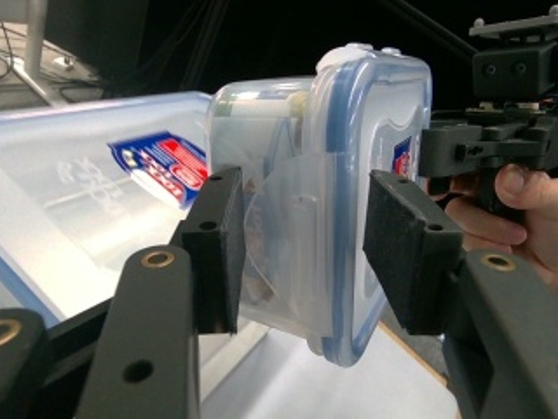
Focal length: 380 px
closer one? the container at pixel (x=330, y=217) / point (x=401, y=227)
point (x=401, y=227)
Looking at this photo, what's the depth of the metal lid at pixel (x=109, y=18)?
not in frame
how far apart point (x=405, y=292) and point (x=417, y=222)
1.7 cm
